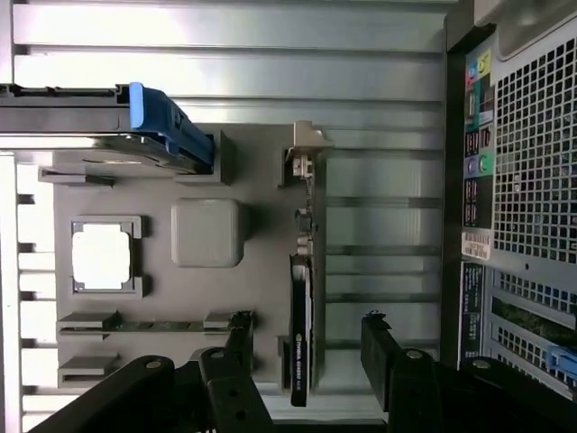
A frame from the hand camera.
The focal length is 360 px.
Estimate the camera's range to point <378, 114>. 0.29 m
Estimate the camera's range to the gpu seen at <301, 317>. 0.21 m
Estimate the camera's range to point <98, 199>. 0.28 m
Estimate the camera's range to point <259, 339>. 0.29 m
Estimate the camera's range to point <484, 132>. 0.25 m
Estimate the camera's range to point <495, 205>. 0.23 m
